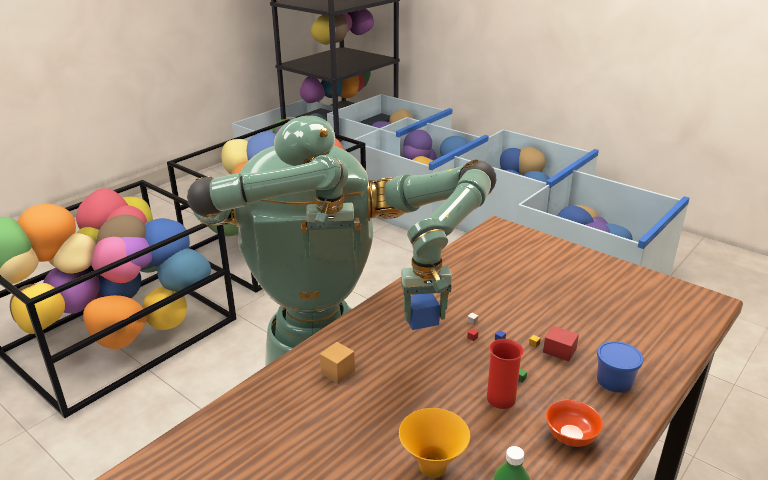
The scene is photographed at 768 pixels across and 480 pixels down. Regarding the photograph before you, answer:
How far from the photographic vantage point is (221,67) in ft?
15.239

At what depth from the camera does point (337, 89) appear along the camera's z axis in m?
4.203

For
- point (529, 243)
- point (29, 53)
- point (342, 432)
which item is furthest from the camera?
point (29, 53)

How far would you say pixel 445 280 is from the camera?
1.452m

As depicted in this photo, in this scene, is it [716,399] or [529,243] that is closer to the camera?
[529,243]

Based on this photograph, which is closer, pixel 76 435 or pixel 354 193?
pixel 354 193

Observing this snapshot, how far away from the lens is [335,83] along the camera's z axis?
417.2 cm

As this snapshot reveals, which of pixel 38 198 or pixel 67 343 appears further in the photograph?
pixel 38 198

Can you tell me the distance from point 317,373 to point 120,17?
10.431ft

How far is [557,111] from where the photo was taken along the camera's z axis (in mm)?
4129

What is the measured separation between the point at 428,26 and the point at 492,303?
10.042ft

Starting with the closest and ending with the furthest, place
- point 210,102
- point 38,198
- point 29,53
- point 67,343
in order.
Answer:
1. point 67,343
2. point 29,53
3. point 38,198
4. point 210,102

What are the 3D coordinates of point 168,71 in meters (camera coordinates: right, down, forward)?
(-1.401, -1.095, 4.338)

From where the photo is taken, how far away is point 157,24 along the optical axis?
4.175 m

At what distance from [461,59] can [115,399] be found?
3.000m

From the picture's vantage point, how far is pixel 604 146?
401.6 centimetres

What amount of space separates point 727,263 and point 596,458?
259.2 cm

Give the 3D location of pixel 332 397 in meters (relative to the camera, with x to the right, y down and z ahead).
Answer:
(-0.122, 0.374, 1.584)

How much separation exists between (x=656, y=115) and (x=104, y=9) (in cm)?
322.6

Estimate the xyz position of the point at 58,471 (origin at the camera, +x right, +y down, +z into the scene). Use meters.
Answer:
(-1.162, 0.826, 2.381)

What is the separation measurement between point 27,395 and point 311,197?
1729mm

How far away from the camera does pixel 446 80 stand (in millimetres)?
4584

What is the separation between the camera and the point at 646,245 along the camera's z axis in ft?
9.436
